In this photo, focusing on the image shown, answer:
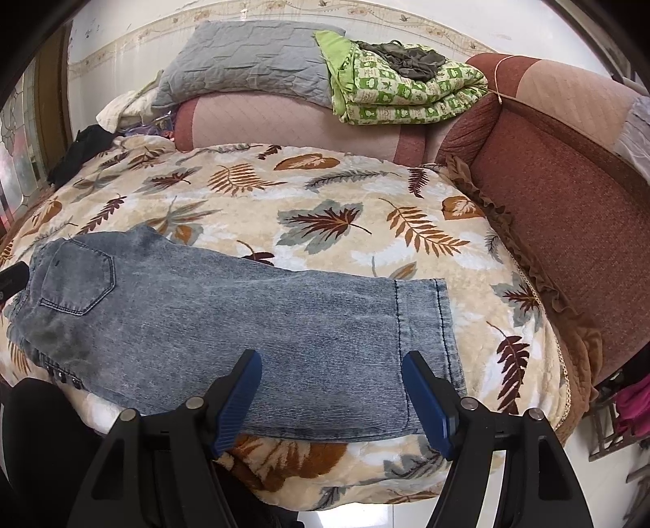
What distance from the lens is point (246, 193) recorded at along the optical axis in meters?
0.42

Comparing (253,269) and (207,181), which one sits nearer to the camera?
(253,269)

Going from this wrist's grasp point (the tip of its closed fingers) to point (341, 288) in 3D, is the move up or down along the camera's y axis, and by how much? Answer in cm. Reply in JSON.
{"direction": "up", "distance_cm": 3.4}

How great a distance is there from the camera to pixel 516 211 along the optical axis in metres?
0.47

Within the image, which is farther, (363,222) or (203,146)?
(203,146)

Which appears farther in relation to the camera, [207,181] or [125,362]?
[207,181]

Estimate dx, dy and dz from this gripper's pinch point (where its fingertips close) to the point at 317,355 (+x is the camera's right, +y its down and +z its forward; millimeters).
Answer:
(-12, 25, 90)

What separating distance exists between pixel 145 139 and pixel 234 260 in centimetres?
70.4

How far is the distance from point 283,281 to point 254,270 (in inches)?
1.72

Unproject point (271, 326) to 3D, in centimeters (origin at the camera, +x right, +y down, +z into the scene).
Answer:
(-5.4, 3.7, 22.8)

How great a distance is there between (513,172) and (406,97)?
1.126 feet

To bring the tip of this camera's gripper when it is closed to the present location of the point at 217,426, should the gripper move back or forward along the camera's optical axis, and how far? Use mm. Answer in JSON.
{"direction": "back", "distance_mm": 65}

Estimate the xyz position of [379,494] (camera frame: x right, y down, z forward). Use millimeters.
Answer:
(73, 304, 265)

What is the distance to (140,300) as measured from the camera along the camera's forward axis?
220 mm

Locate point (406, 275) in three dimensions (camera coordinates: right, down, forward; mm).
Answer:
(105, -16, 331)

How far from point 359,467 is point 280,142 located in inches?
29.36

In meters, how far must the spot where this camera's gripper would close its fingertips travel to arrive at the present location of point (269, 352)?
0.10

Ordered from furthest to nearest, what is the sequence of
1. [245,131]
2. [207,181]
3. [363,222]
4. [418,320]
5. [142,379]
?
[245,131] > [207,181] > [363,222] > [418,320] > [142,379]

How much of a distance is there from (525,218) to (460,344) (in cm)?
43.2

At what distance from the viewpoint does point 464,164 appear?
1.862ft

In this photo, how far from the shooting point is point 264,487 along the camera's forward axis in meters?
0.16

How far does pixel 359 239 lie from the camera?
14.59 inches

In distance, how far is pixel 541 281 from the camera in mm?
364

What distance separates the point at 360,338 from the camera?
0.23 metres

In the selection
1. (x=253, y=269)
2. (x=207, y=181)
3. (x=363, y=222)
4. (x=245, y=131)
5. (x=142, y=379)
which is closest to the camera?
(x=142, y=379)

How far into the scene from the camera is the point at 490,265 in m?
0.38

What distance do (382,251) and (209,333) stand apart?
0.26 metres
